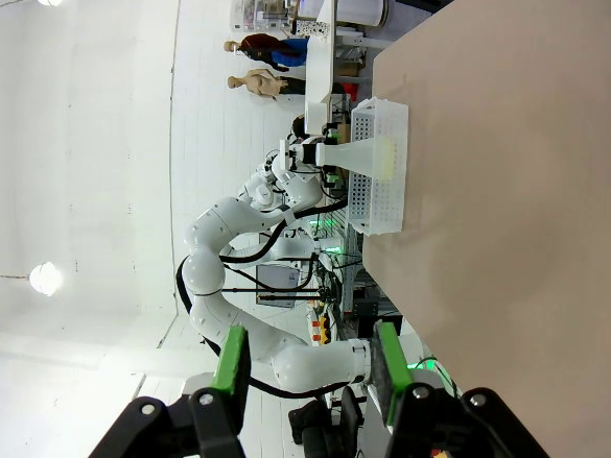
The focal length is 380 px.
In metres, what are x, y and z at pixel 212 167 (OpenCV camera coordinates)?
(-1.000, -0.669, 3.968)

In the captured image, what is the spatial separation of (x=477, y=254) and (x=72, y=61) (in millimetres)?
4477

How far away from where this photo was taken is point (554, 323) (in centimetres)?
32.3

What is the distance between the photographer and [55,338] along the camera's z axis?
3198 mm

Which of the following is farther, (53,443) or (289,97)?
(289,97)

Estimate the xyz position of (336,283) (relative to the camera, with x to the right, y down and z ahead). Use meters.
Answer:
(0.176, 0.303, 2.096)

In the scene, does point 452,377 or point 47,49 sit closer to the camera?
point 452,377

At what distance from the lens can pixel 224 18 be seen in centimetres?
365.7

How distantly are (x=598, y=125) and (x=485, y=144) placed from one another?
0.207 metres

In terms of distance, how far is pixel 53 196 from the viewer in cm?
362.4

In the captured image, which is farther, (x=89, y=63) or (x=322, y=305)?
(x=89, y=63)

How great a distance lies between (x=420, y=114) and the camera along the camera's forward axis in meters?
0.682

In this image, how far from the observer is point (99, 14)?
131.24 inches

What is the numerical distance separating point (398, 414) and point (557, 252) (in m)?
0.326

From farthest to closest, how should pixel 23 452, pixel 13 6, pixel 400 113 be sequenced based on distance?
pixel 13 6 > pixel 23 452 > pixel 400 113

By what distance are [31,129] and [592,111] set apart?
15.501ft

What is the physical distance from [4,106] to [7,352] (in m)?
2.747

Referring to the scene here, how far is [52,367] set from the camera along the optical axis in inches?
108.54

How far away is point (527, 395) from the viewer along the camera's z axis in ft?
1.132

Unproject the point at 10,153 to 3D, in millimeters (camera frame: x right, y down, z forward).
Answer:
(-3403, -905, 3379)

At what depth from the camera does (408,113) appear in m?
0.735

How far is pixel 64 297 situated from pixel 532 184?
15.470 ft

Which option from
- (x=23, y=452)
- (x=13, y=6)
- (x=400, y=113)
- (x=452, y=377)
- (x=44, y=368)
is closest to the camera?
(x=452, y=377)
